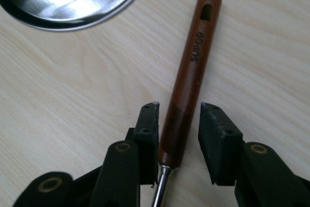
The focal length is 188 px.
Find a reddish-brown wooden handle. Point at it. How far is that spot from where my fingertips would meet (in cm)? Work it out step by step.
Where the fingertips would meet: pixel (175, 114), depth ≈ 11.2 cm
Reddish-brown wooden handle: pixel (189, 78), depth ≈ 12.5 cm
Ahead = object depth − fingertip depth = 12.5 − 11.2 = 1.3 cm
Right of the fingertips ≈ 1.0 cm
Down from the fingertips ≈ -2.3 cm
Total distance = √(ahead² + right² + down²) = √(1.3² + 1.0² + (-2.3)²) = 2.8 cm
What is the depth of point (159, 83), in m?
0.139
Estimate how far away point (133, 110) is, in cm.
13.7
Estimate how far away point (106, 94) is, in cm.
14.0
